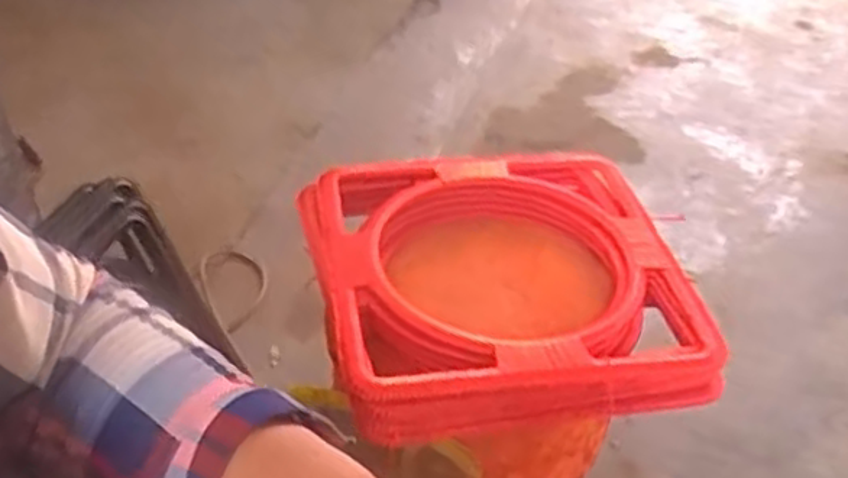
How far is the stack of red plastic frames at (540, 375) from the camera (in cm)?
84.1
